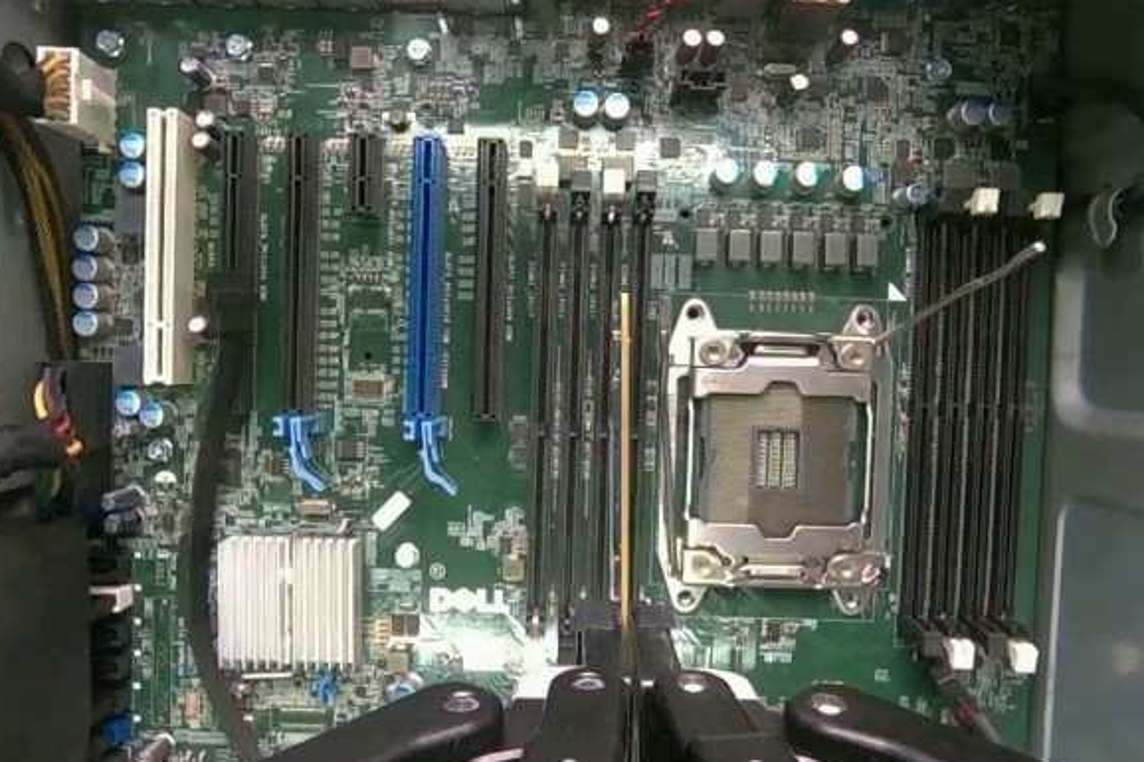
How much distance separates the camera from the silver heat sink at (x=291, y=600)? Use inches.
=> Its depth is about 9.9in.
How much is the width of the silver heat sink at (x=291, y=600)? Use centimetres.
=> Around 4.6cm across.
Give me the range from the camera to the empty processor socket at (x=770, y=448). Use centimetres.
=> The empty processor socket at (x=770, y=448) sits about 25.7cm away.
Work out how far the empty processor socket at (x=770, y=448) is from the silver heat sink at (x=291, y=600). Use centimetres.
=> They're about 16.4cm apart.
